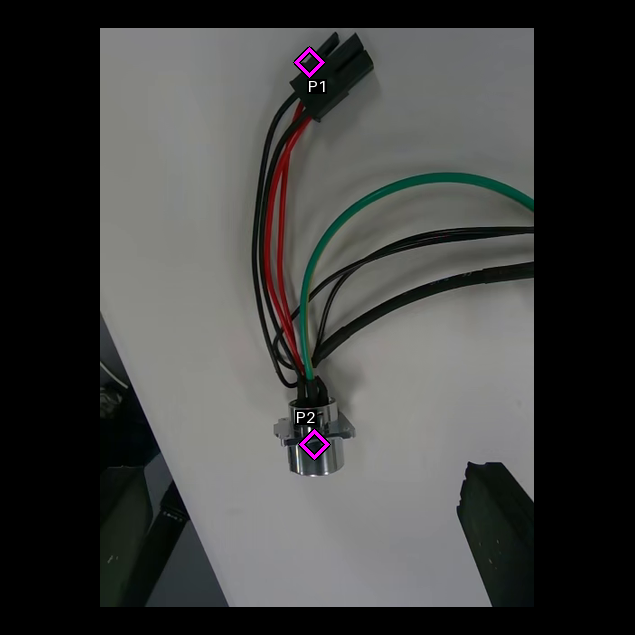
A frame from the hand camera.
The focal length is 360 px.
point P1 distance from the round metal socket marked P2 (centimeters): 14
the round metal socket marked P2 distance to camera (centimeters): 15
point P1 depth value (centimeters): 11
